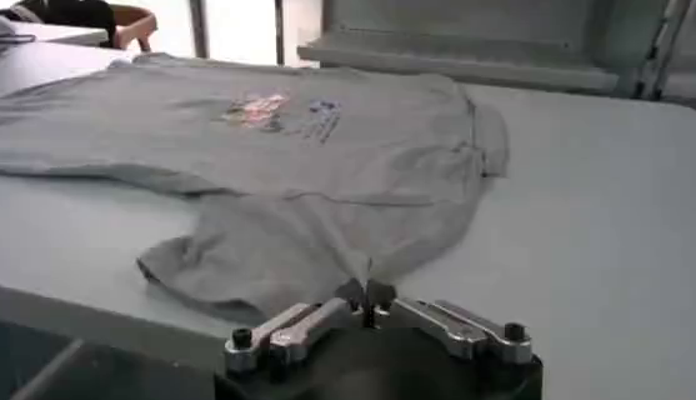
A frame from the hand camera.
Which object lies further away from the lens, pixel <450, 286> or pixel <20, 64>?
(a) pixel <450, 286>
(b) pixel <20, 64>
b

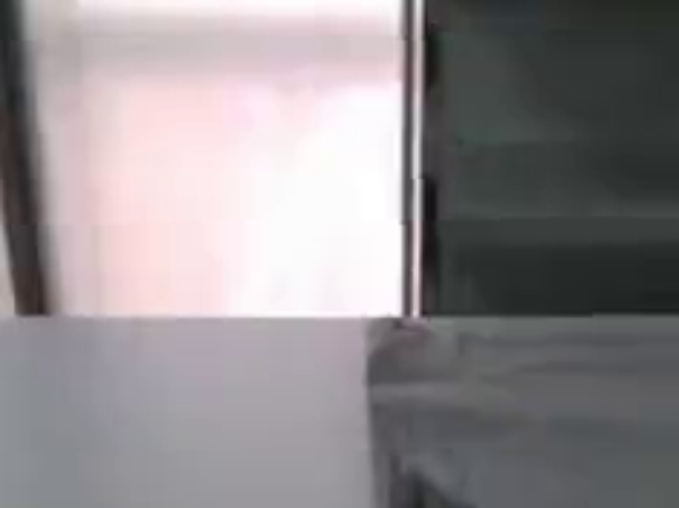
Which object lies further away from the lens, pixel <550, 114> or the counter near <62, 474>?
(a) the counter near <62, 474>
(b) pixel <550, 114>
b

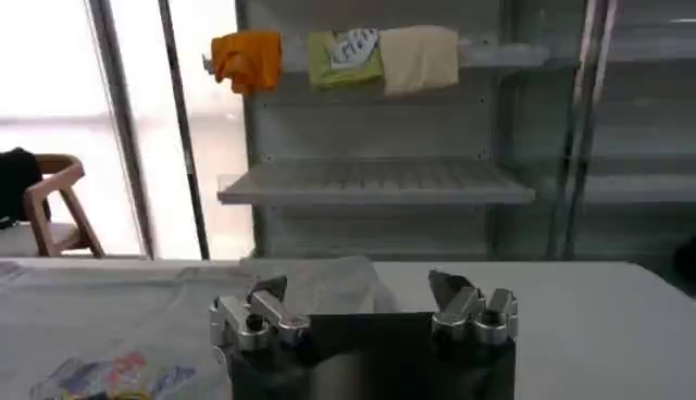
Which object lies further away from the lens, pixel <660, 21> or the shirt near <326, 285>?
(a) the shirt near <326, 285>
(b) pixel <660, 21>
b

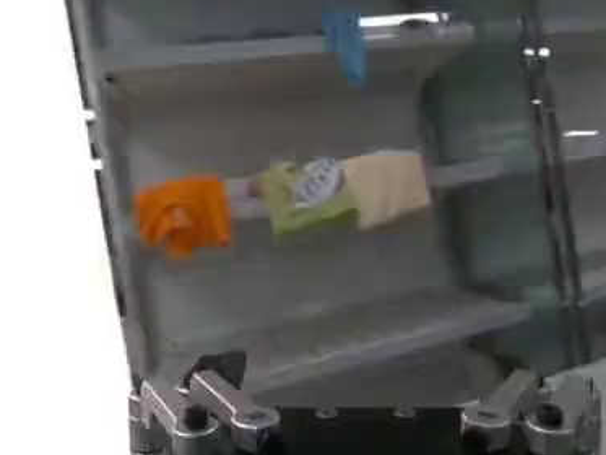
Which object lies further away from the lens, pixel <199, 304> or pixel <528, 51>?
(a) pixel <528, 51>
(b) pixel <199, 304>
b

